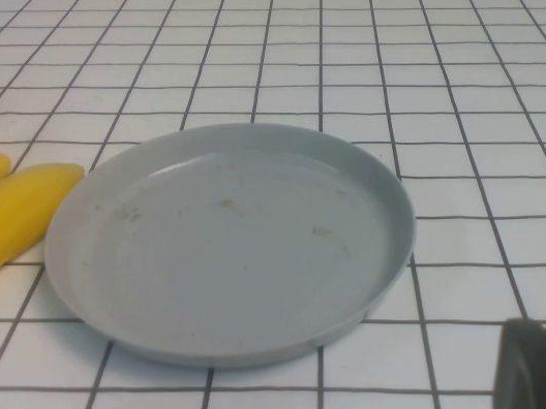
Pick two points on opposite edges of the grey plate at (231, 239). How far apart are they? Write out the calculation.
Actual size: about 19.2 cm
Edge pixels: (44, 246), (413, 246)
Size in the image = 413 - 44 = 369 px
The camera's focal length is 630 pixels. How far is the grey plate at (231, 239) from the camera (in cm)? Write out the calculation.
Distance from the camera = focal length * actual size / size in the image = 630 * 19.2 / 369 = 32.8 cm
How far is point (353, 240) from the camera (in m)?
0.356
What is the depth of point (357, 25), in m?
0.620
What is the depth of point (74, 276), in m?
0.328
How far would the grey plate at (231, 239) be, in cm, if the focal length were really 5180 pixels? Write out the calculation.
Distance from the camera = focal length * actual size / size in the image = 5180 * 19.2 / 369 = 269.5 cm
